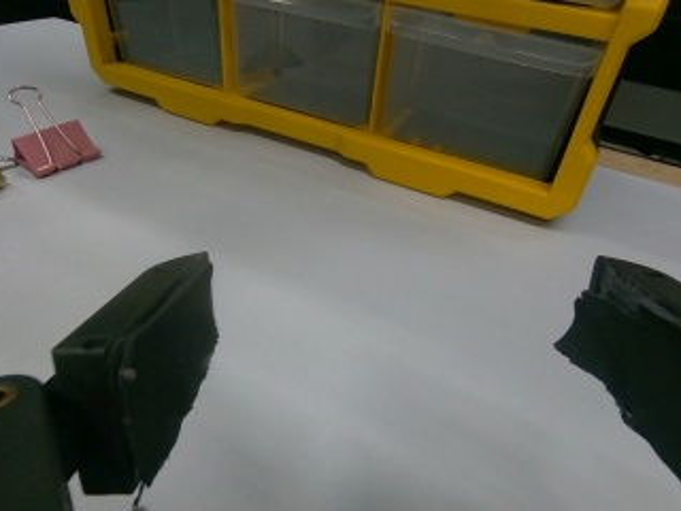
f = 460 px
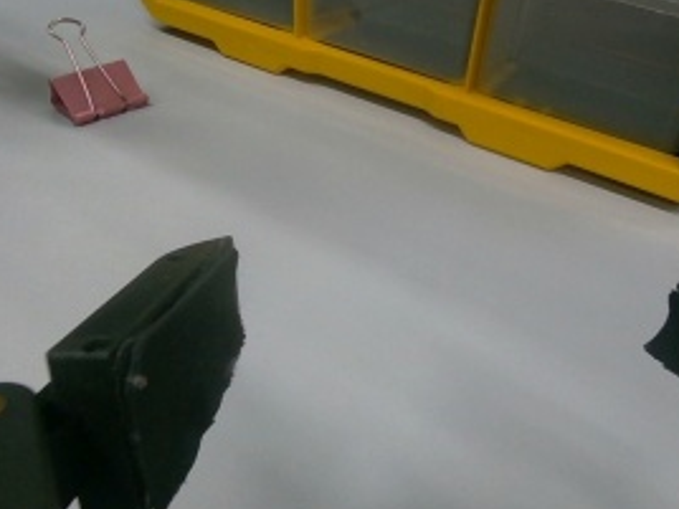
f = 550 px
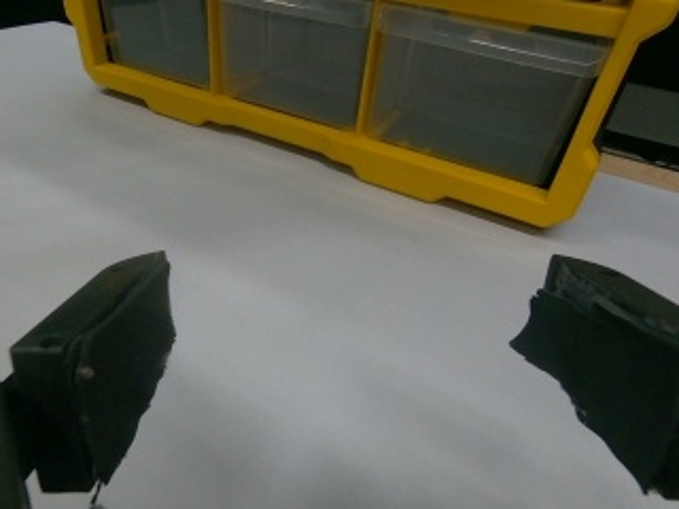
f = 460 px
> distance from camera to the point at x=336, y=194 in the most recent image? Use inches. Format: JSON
{"estimate_in": 11.5}
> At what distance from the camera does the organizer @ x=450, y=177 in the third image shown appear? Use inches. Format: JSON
{"estimate_in": 11.0}
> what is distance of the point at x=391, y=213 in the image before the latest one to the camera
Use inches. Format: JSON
{"estimate_in": 10.0}
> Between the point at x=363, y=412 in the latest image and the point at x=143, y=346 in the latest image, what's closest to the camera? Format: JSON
{"estimate": "point at x=143, y=346 in the latest image"}
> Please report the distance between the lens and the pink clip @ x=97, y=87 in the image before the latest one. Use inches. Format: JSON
{"estimate_in": 12.3}
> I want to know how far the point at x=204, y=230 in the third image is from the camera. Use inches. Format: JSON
{"estimate_in": 9.8}
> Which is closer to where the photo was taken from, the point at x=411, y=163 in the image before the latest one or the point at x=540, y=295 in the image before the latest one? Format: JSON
{"estimate": "point at x=540, y=295 in the image before the latest one"}
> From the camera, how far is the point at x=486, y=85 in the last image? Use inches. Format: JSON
{"estimate_in": 10.1}
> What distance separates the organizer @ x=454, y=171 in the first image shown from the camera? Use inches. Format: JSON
{"estimate_in": 11.3}
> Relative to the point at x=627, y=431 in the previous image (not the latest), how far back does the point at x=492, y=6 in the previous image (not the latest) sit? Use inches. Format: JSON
{"estimate_in": 4.0}
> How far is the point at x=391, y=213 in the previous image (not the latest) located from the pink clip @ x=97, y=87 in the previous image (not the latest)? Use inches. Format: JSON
{"estimate_in": 7.1}
